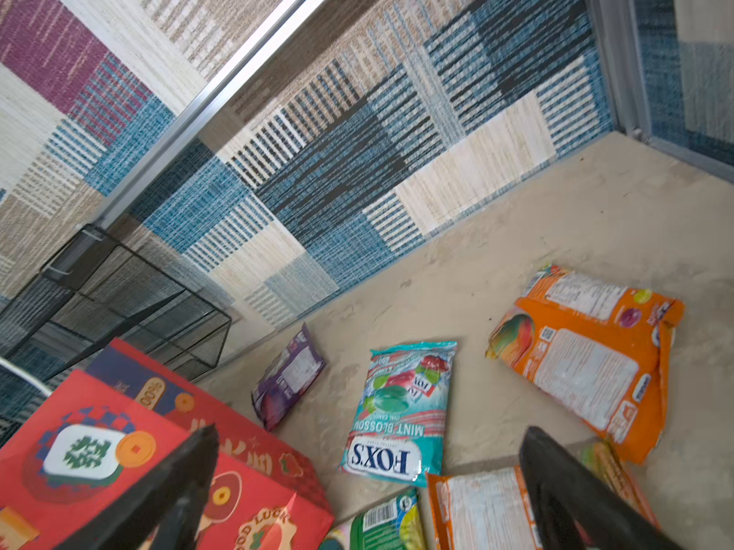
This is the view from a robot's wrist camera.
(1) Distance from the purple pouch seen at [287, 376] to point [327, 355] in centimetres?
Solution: roughly 7.3 cm
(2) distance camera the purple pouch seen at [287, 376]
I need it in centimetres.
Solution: roughly 52.4 cm
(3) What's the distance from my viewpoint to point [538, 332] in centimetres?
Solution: roughly 30.2 cm
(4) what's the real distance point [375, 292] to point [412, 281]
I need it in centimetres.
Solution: roughly 8.2 cm
